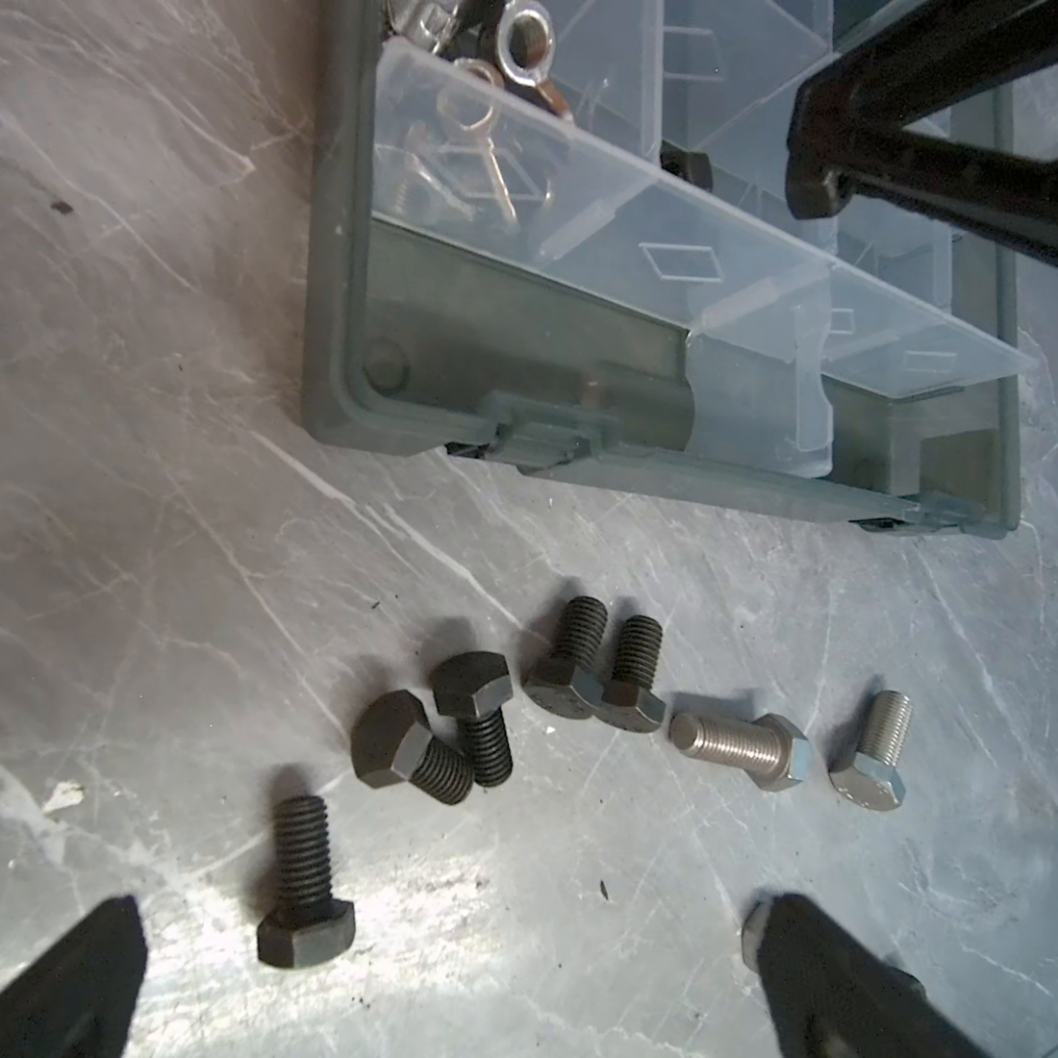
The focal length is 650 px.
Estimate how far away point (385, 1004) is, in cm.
18.2
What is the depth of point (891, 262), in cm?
25.0
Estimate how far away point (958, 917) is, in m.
0.336
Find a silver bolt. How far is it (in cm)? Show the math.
Location: (867, 779)
Edges: (857, 803), (911, 710)
Size in pixels = √((911 − 857)² + (803 − 710)²) = 108 px
Physical size ≈ 4.9 cm
Depth = focal length × physical size / size in pixels = 650 × 4.9 / 108 = 29.5 cm
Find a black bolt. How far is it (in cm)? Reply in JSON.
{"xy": [309, 931], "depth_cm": 15.1}
